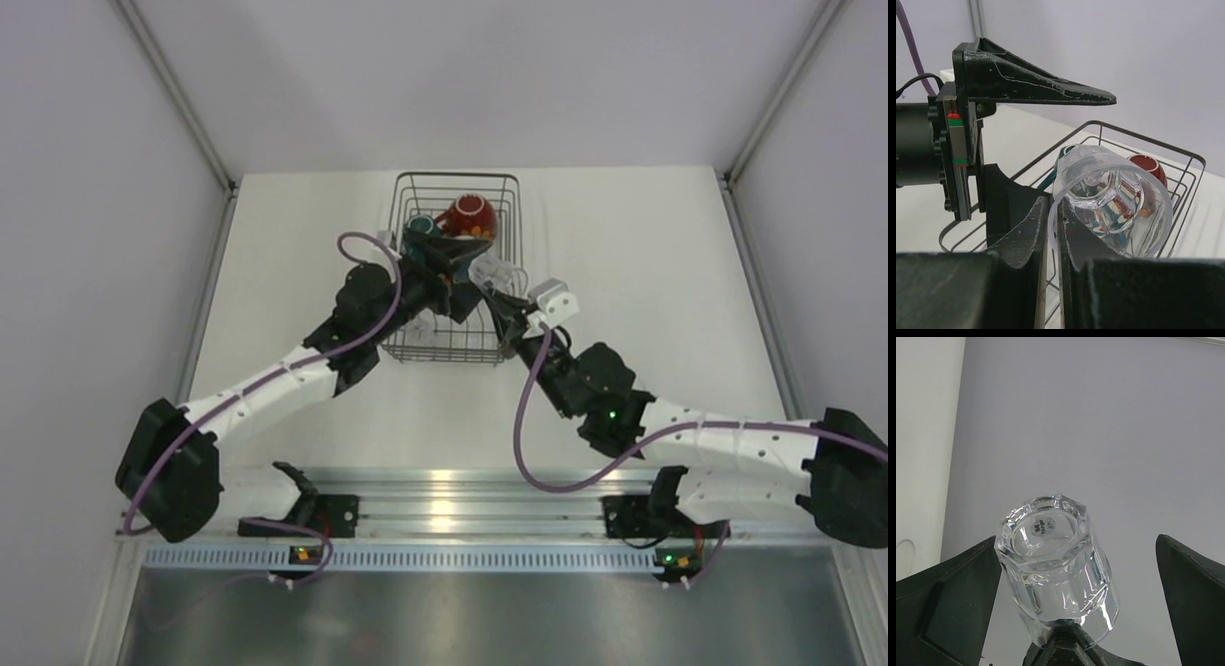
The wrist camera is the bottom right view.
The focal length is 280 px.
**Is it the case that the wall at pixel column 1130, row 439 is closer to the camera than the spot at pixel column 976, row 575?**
No

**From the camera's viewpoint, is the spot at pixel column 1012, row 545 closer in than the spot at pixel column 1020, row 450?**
Yes

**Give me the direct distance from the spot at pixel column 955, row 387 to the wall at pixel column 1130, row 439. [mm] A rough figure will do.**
Approx. 433 millimeters

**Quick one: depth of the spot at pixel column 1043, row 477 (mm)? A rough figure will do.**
Approx. 724 millimeters

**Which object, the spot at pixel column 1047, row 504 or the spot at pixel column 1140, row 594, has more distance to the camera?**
The spot at pixel column 1140, row 594

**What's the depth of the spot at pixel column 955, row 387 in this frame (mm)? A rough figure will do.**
Approx. 639 millimeters

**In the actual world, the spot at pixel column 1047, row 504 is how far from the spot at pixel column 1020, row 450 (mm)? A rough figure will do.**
Approx. 607 millimeters

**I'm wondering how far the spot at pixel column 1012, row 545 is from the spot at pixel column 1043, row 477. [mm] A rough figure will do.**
Approx. 602 millimeters

